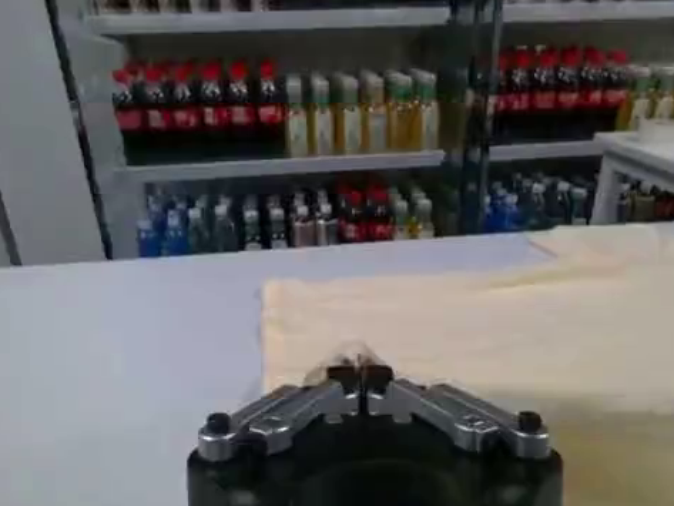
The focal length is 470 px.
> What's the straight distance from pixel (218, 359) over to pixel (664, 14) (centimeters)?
152.4 centimeters
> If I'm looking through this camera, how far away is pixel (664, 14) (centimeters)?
128.3 centimeters
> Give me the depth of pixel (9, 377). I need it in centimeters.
35.6 centimeters
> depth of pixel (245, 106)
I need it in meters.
1.224 meters
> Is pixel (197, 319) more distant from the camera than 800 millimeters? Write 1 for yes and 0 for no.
0
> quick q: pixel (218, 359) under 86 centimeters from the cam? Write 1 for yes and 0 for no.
1
